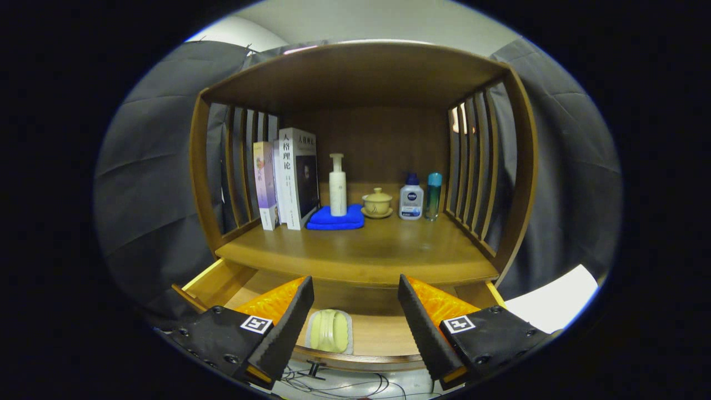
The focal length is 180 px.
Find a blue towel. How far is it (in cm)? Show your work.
Position in the image: (322, 223)
Edges: (310, 219), (363, 216)
Size in the image = √((363 - 310)² + (219 - 216)²) = 53 px
True size ≈ 12.8 cm
Depth = focal length · true size / size in the image = 180 · 12.8 / 53 = 43.5 cm
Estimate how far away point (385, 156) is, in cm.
51.7
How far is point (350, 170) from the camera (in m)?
0.54
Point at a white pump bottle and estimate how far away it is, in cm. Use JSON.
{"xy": [336, 176], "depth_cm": 45.1}
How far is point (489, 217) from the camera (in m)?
0.28
